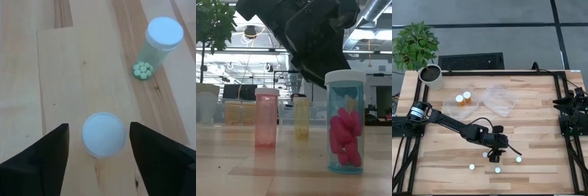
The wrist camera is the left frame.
wrist cam up-down from the tool axis to the greenish bottle seen at (158, 44) ... Up: 2.0 in
the greenish bottle seen at (158, 44) offset from the fingertips along pointing direction ... 1.6 in
the greenish bottle seen at (158, 44) side relative to gripper (left/right) ... Right
